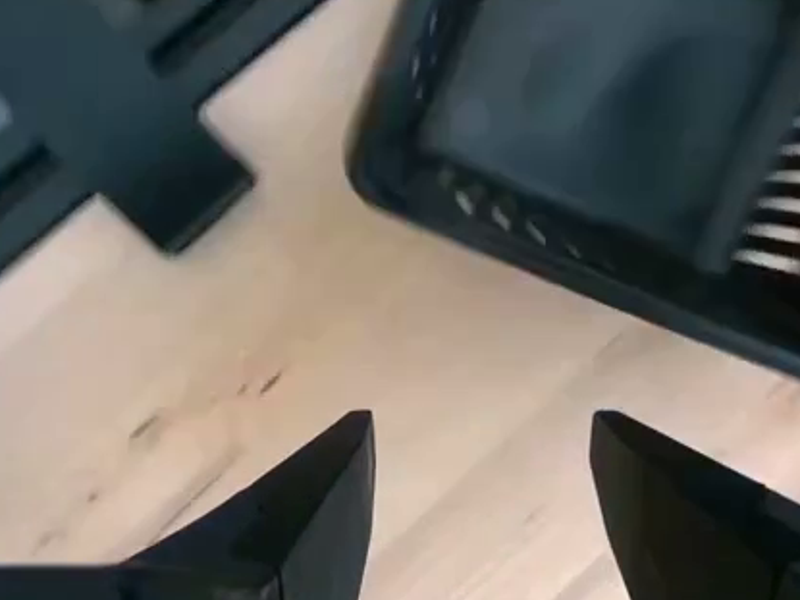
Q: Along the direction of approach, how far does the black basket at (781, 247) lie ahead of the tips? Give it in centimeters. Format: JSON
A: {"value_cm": 5.2}
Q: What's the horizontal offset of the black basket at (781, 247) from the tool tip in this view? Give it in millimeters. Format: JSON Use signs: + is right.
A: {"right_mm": 73}
